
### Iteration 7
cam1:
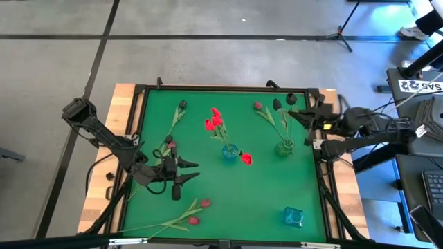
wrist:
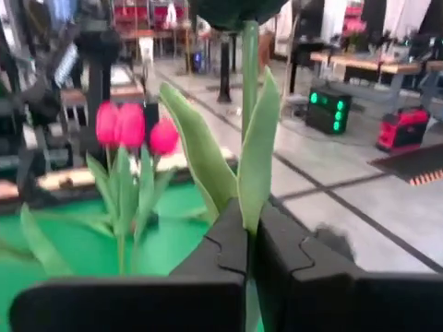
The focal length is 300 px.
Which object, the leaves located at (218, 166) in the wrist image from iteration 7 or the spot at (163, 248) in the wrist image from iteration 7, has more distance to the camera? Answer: The spot at (163, 248) in the wrist image from iteration 7

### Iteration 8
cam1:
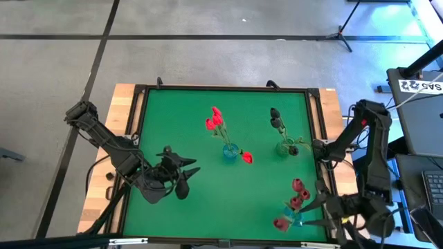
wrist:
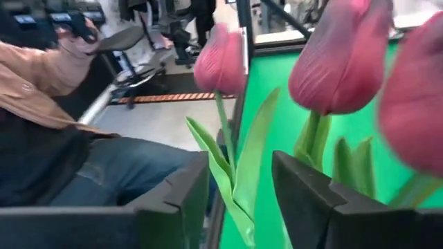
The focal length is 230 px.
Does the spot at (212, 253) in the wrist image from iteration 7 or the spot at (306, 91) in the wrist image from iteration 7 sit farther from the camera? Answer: The spot at (306, 91) in the wrist image from iteration 7
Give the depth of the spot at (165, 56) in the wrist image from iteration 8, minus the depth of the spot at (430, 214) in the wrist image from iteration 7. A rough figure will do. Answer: 3 feet
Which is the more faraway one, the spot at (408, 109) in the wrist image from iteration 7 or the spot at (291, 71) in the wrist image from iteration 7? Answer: The spot at (291, 71) in the wrist image from iteration 7
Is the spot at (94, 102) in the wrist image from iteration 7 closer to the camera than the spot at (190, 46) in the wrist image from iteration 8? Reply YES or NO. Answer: YES
